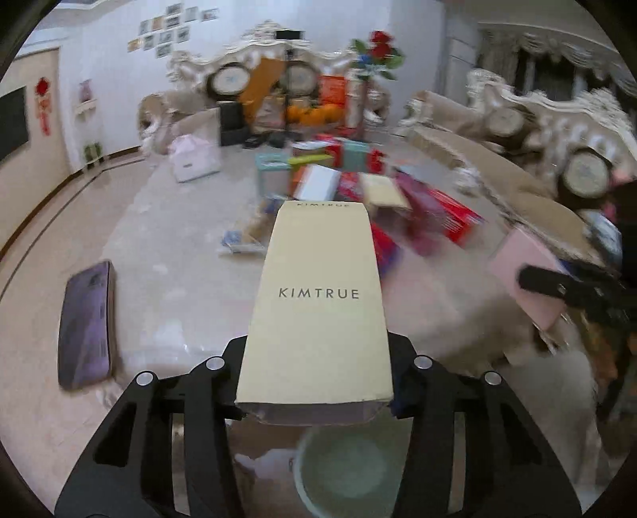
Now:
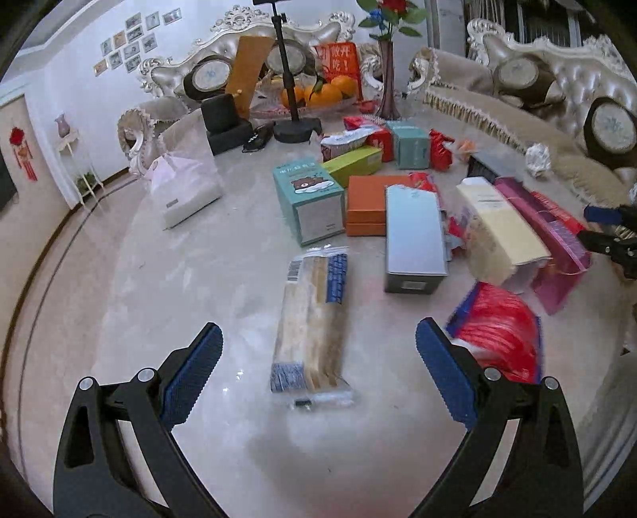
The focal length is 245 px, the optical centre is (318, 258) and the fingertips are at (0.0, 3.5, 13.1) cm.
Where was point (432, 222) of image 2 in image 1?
[327, 179]
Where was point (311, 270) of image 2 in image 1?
[261, 201]
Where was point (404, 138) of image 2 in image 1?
[348, 150]
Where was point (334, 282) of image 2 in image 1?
[271, 206]
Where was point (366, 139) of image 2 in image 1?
[325, 149]
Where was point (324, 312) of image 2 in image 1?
[260, 215]
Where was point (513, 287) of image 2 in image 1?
[381, 224]
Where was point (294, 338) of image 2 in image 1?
[241, 223]
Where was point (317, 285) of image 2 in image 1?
[261, 207]
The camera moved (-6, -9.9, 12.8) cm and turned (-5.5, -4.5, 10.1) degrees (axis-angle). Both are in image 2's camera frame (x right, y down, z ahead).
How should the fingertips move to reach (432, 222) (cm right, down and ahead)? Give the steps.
Match in image 1: (327, 179)
Lens distortion: too large to triangulate
Depth: about 15.1 cm
Right of the camera: about 7.7 cm
Down from the camera: about -2.4 cm
Offset = (right, down, depth) - fingertips = (7.7, -2.4, 15.1) - (0.0, 3.5, 13.1) = (7.7, -5.9, 2.0) cm
Is that point where the fingertips would close? no
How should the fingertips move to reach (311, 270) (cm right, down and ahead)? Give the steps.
Match in image 1: (261, 201)
Lens distortion: small
Corrected for the turn = (261, 201) rotated by (5.5, 4.5, -10.1) degrees = (268, 186)
Shift in y = 186 - 270 = -84 px
Pixels from centre = 186 - 258 = -72 px
Depth = (focal length * move down - pixels from centre * move ahead) / shift = (245 * (-9.9) - (-72) * 12.8) / (-84) = (-2425.5 - (-921.6)) / (-84) = -1503.9 / (-84) = 17.9 cm
Right of the camera = (x - centre x) * depth / focal length = (311 - 318) * 17.9 / 245 = -0.5 cm
Down from the camera = (y - centre y) * depth / focal length = (270 - 258) * 17.9 / 245 = 0.9 cm
Offset = (right, down, depth) - fingertips = (-0.5, 0.9, 17.9) - (0.0, 3.5, 13.1) = (-0.5, -2.6, 4.8) cm
Is that point where the fingertips would close? no
